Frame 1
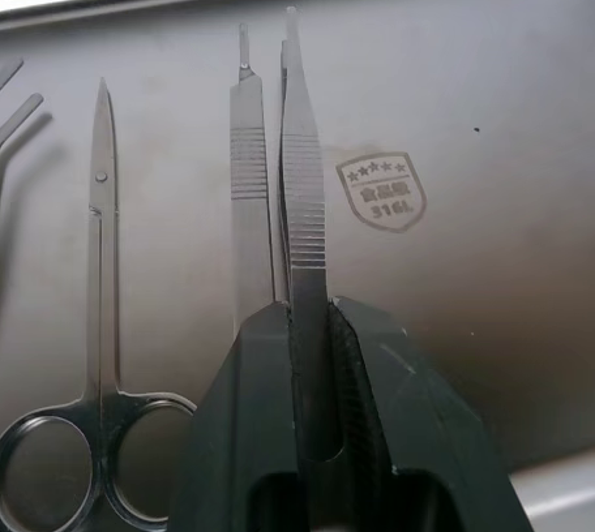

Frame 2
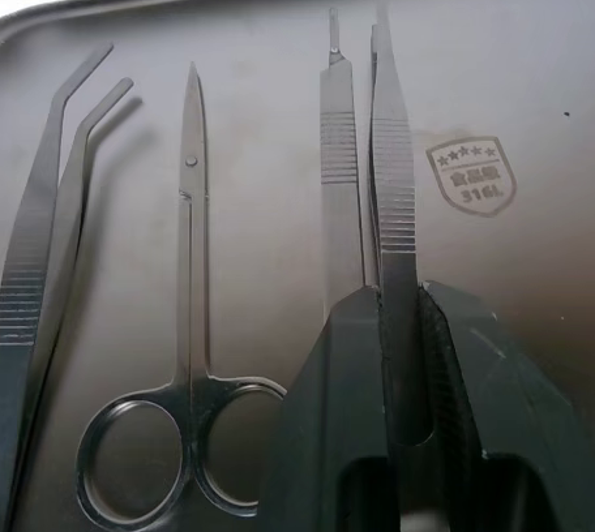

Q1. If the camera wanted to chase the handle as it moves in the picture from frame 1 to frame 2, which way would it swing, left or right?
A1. right

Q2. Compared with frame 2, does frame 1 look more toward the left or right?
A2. right

